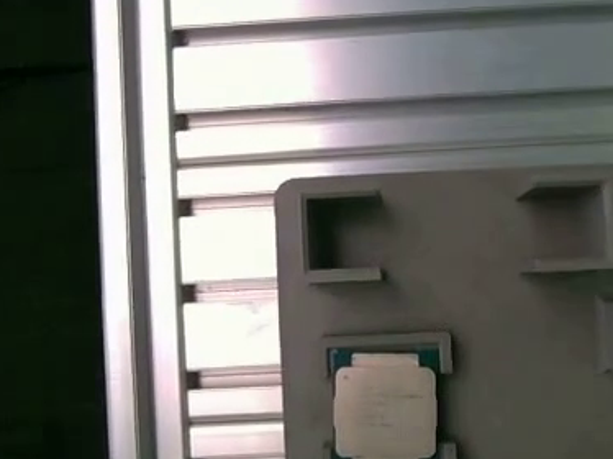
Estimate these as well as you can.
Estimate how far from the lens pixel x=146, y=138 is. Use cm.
Approximately 31.5 centimeters.
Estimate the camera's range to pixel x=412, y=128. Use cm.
Approximately 29.9 centimeters.
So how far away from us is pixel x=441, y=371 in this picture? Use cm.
Approximately 27.0 centimeters.
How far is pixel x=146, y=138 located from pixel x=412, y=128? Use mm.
Approximately 124 millimeters.
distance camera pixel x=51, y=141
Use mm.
Approximately 1215 millimeters.
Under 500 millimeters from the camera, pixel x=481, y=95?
Yes.
